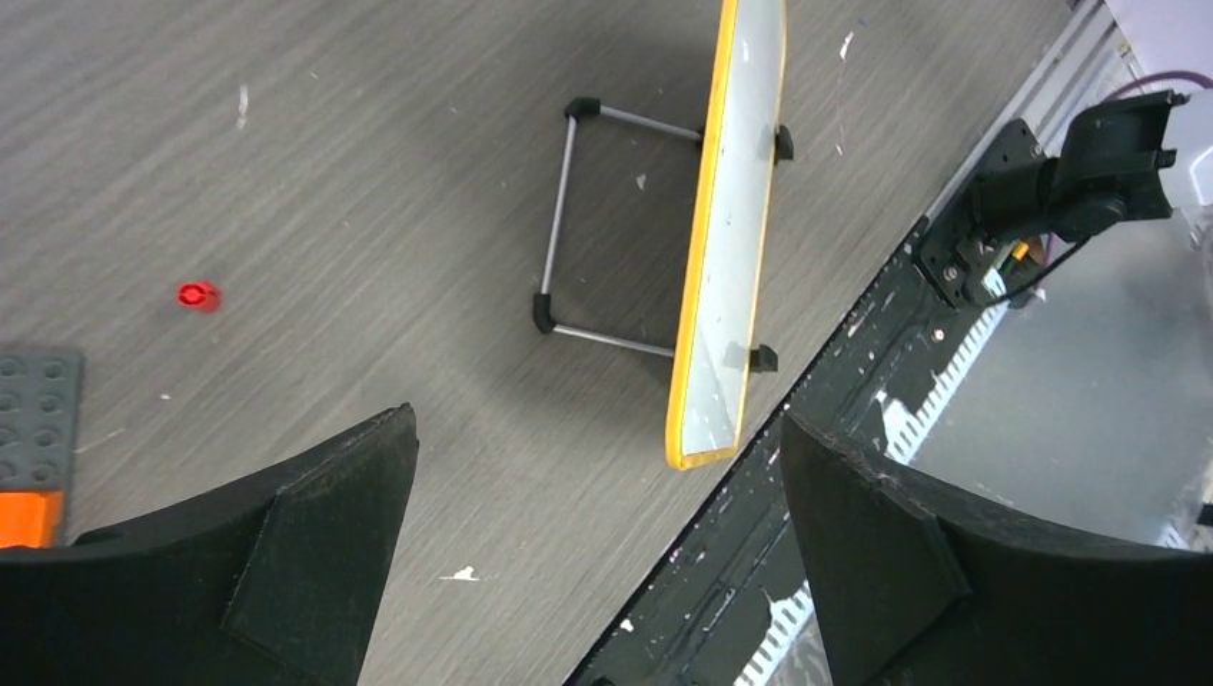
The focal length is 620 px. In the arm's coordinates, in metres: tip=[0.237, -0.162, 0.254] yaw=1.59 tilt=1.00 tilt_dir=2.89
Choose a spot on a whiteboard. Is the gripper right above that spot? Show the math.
Whiteboard: at (721, 199)
Where the gripper would land: (448, 405)
Offset right in the image ≈ 0.083 m
Offset up in the image ≈ 0.086 m
Image right, in the arm's axes = (cos(yaw), sin(yaw)) = (cos(1.59), sin(1.59)) = (-0.019, 1.000)
Image up, in the arm's axes = (-sin(yaw), cos(yaw)) = (-1.000, -0.019)
Move = offset right × image right + offset up × image up = 0.083 × (-0.019, 1.000) + 0.086 × (-1.000, -0.019) = (-0.088, 0.081) m
New position = tip + move = (0.237, -0.162) + (-0.088, 0.081) = (0.149, -0.081) m
Length of the move = √((-0.088)² + 0.081²) = 0.120 m
Lined up (within 0.02 m)? 0.120 ≥ 0.02, so no
